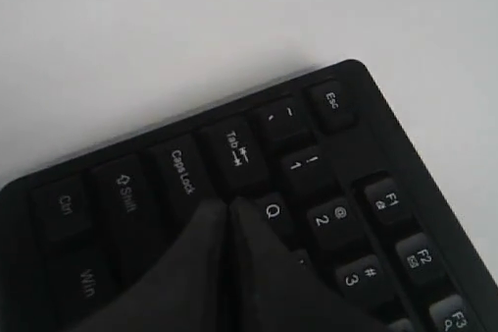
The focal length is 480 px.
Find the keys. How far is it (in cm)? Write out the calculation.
Pixel: (328, 223)
Edges: (326, 202), (344, 246)
Size in pixels = √((344 − 326)² + (246 − 202)²) = 48 px
True size ≈ 1.4 cm
Depth = focal length × true size ÷ size in pixels = 480 × 1.4 ÷ 48 = 14.0 cm
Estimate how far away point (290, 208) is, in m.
0.155
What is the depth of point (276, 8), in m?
0.210
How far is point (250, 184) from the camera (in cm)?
15.5
